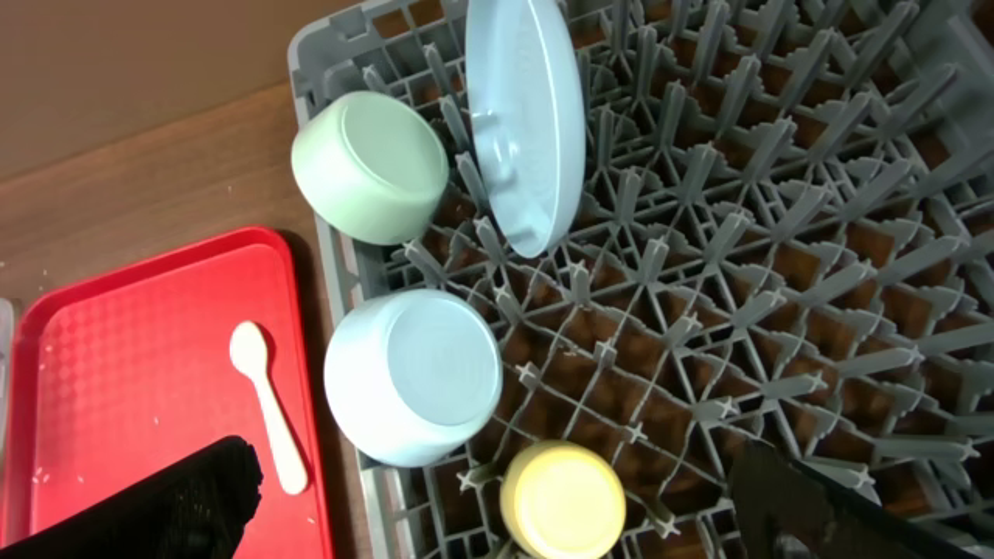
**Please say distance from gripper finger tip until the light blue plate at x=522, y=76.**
309 mm.

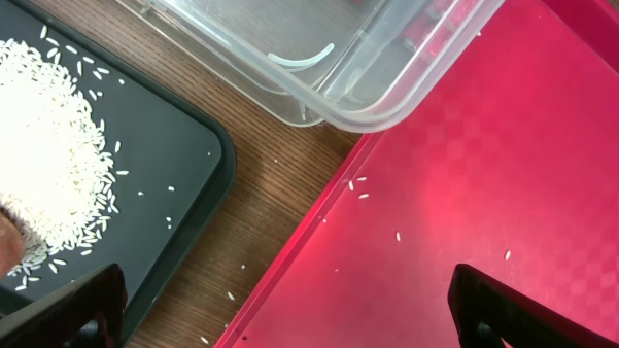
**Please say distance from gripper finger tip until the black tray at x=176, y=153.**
127 mm.

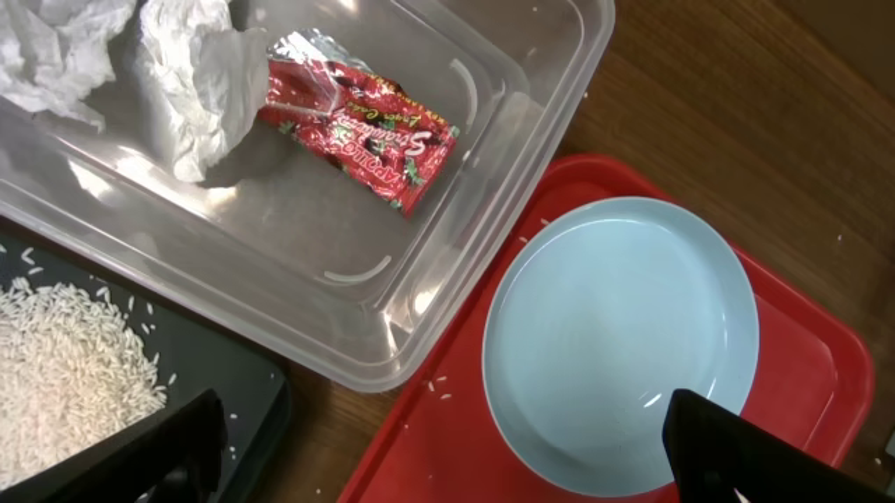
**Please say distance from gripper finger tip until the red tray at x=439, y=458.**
207 mm.

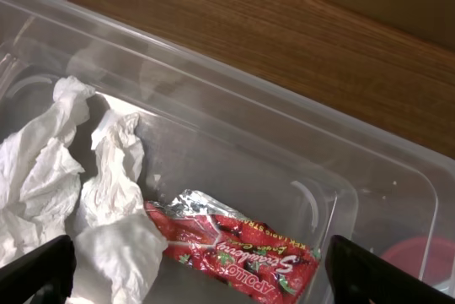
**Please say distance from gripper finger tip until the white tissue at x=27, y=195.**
146 mm.

